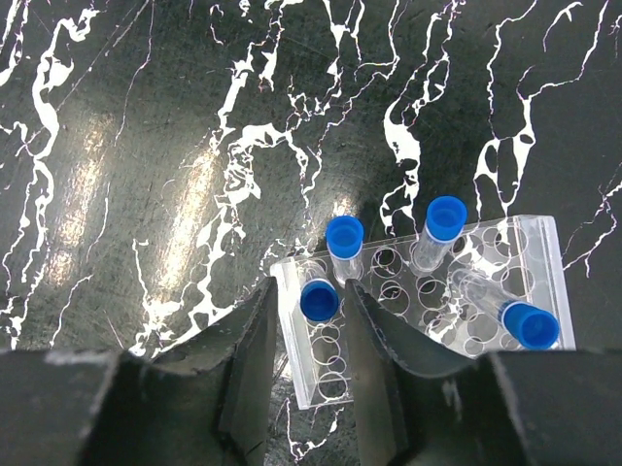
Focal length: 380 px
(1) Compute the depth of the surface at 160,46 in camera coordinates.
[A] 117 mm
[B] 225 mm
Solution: [B]
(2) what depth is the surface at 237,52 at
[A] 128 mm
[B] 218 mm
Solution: [B]
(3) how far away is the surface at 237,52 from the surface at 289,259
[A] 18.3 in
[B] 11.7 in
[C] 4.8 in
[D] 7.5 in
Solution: [C]
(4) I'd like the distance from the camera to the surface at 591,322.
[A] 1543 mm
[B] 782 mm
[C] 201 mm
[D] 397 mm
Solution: [C]
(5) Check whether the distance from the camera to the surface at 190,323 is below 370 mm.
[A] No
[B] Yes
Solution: [B]
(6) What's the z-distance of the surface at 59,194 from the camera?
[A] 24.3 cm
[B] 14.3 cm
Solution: [A]
